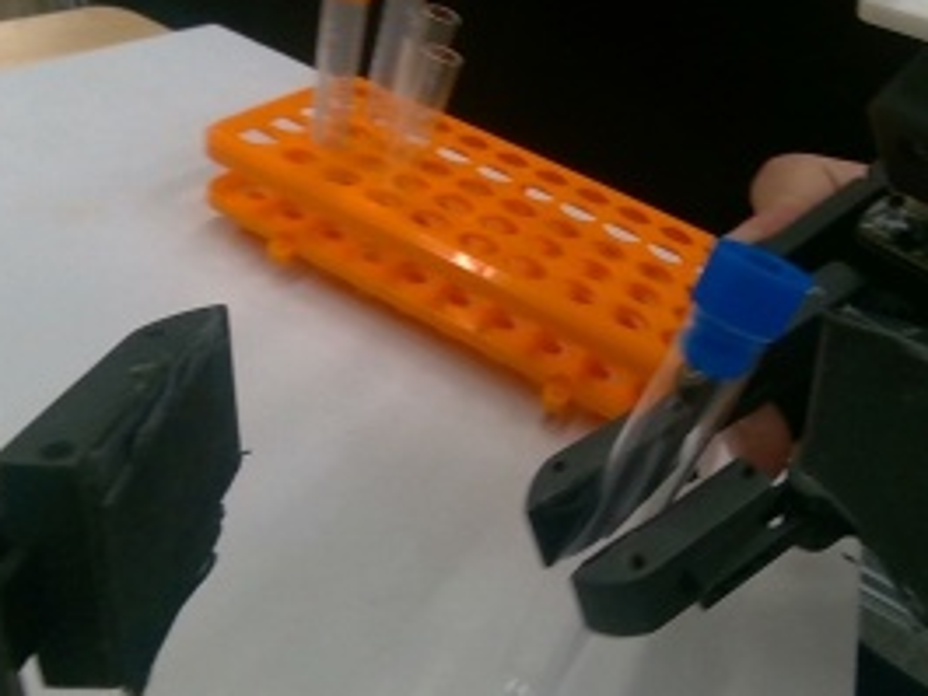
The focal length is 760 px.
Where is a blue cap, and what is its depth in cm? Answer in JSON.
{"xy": [751, 288], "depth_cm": 11.7}
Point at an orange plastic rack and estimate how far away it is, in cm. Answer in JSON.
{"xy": [509, 250], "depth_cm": 31.5}
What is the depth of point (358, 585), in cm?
23.4
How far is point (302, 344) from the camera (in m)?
0.31
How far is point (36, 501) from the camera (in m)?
0.07
